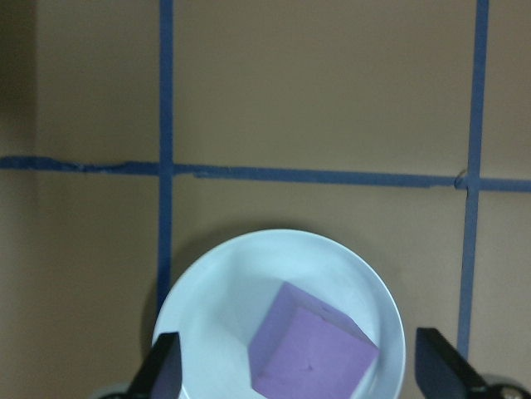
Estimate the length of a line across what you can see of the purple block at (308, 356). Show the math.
Actual size ≈ 8.0 cm
Opposite edges: (258, 329), (358, 384)
Size in the image = √((358 - 258)² + (384 - 329)²) = 114 px
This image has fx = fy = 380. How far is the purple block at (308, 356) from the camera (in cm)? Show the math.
Distance = focal length × actual size / size in the image = 380 × 8.0 / 114 = 26.7 cm
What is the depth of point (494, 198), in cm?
30.3
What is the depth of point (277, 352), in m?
0.244
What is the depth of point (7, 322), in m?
0.289
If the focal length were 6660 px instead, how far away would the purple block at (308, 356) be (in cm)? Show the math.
Distance = focal length × actual size / size in the image = 6660 × 8.0 / 114 = 467.4 cm
